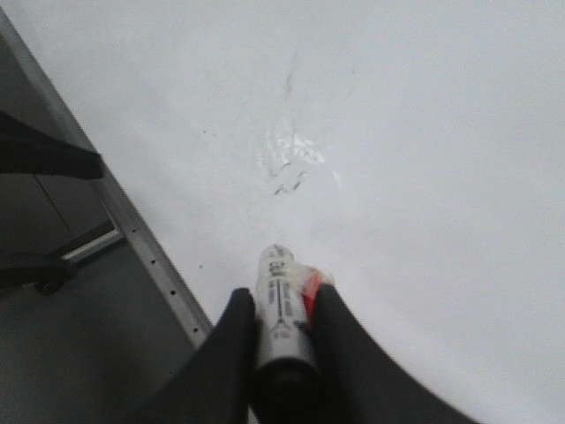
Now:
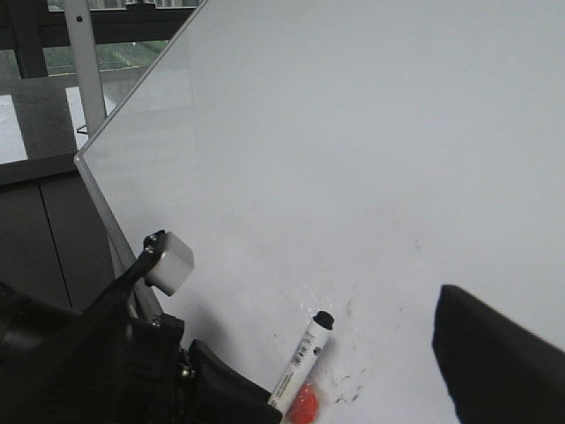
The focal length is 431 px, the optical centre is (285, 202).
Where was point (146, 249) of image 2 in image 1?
moved
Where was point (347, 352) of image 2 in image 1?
[287, 136]
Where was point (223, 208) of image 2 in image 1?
out of view
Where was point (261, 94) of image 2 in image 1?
out of view
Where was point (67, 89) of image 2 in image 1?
out of view
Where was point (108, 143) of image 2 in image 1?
out of view
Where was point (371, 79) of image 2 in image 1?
out of view
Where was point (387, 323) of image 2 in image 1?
[336, 93]
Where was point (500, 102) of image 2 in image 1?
out of view
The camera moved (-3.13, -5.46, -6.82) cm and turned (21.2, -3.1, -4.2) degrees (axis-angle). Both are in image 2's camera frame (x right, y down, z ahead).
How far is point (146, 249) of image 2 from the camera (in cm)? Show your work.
Match in image 1: it moved, so can't triangulate
Estimated depth ≈ 26.8 cm
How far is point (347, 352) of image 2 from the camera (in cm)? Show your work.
Match in image 1: (287, 136)
Lens distortion: small
Corrected for the turn = (287, 136) rotated by (-21.2, 3.1, 4.2) degrees = (310, 299)
Disparity in y = 299 - 352 = -53 px
Pixels from centre = 299 - 202 = 97 px
Depth = (focal length × move down - pixels from centre × move ahead) / disparity = (431 × (-5.46) - 97 × (-6.82)) / (-53) = (-2353.26 - (-661.54)) / (-53) = -1691.72 / (-53) = 31.9 cm
